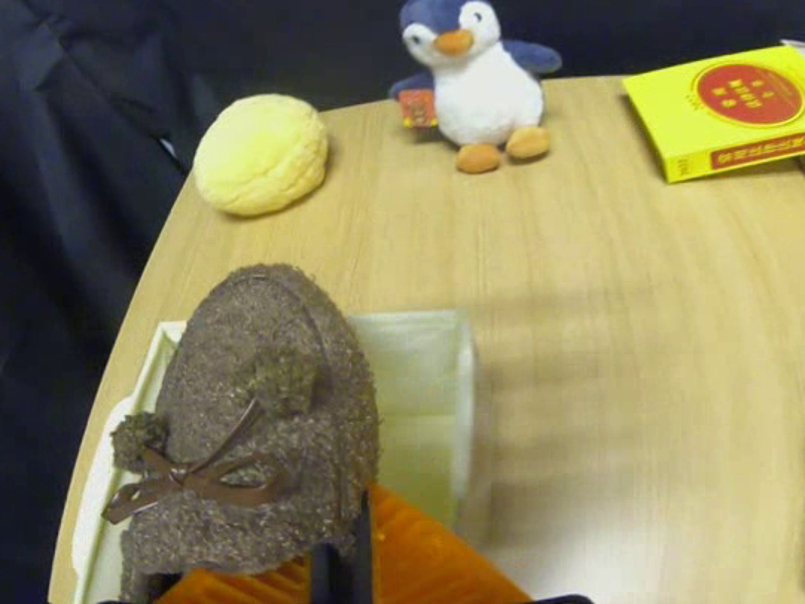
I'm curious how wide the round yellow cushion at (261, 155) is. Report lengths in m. 0.147m.
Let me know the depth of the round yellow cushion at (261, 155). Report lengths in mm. 493mm.
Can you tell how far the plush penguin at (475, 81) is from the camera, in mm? 419mm.
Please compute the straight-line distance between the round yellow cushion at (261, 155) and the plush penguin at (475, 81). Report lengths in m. 0.237m.
